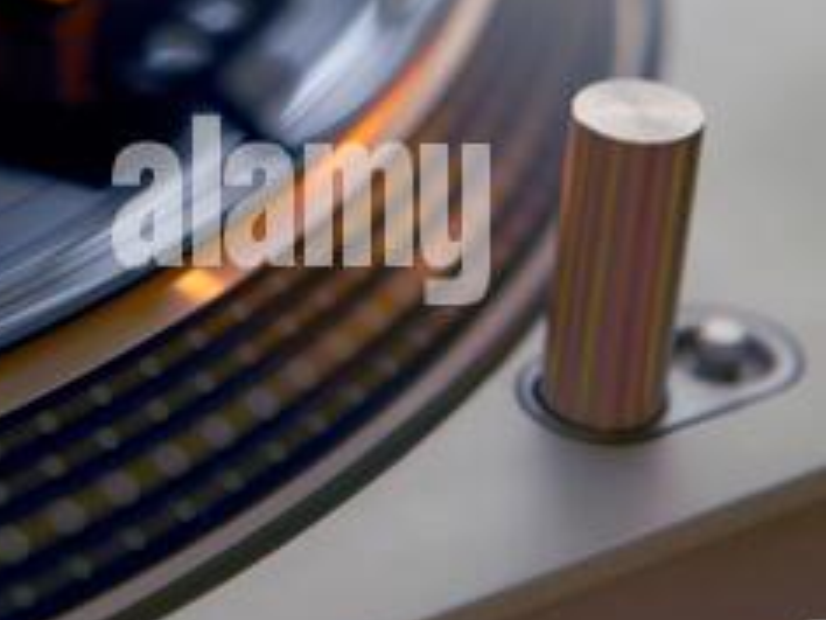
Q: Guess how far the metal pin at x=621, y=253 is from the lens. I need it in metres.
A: 0.336 m
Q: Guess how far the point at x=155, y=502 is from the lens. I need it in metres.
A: 0.331 m
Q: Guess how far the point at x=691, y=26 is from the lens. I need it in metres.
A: 0.408 m
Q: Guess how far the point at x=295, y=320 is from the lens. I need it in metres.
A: 0.348 m
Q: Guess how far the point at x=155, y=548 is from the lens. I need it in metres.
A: 0.328 m
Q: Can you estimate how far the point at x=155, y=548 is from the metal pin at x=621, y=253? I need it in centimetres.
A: 4.5 cm
